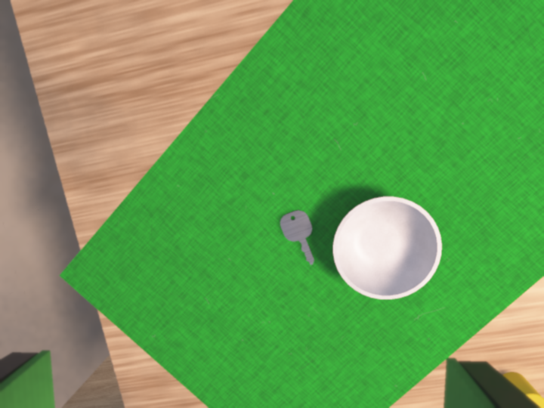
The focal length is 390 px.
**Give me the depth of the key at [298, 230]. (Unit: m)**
Depth: 0.335 m.

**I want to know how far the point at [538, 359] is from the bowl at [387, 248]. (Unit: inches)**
They're about 6.5 in apart.

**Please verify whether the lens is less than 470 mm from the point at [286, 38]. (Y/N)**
Y

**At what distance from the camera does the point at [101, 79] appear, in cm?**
About 33.2 cm from the camera.

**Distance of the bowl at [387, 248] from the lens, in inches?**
Roughly 13.0 in from the viewpoint.

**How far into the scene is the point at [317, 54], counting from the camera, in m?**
Estimated at 0.313 m.

